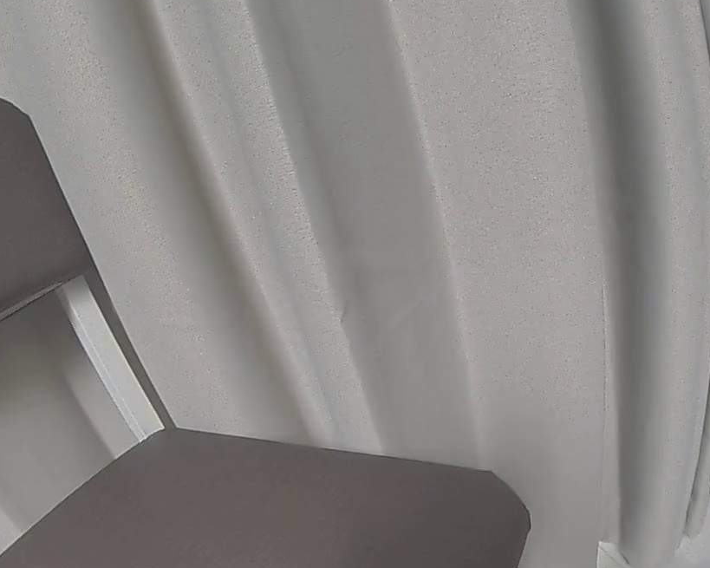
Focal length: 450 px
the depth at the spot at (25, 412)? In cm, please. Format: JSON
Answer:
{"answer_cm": 37.2}
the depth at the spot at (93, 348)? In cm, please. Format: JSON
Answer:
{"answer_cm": 41.0}
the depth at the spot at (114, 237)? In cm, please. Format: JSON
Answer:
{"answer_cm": 35.3}
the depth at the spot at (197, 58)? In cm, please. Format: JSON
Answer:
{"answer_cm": 32.0}
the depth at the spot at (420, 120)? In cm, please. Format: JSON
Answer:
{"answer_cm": 37.4}
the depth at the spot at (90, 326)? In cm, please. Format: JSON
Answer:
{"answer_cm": 40.8}
